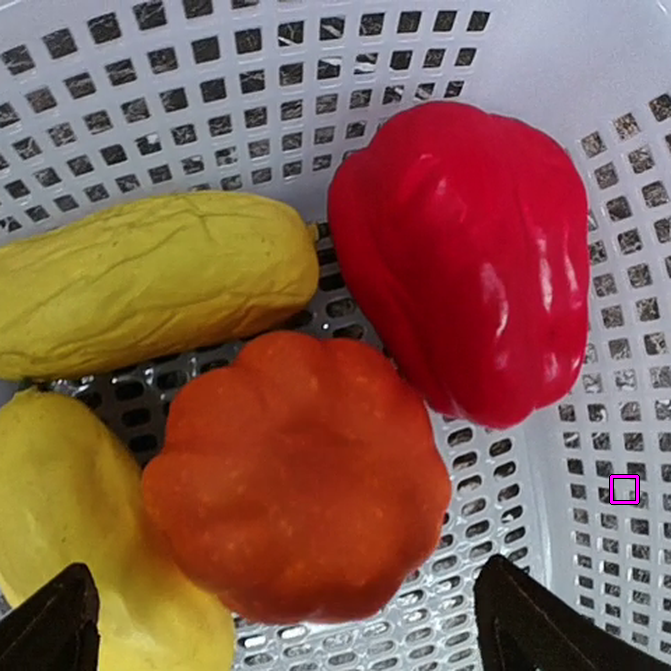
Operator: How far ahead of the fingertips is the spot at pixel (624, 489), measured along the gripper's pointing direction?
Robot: 34 mm.
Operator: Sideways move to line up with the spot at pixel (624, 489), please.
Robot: Right 115 mm.
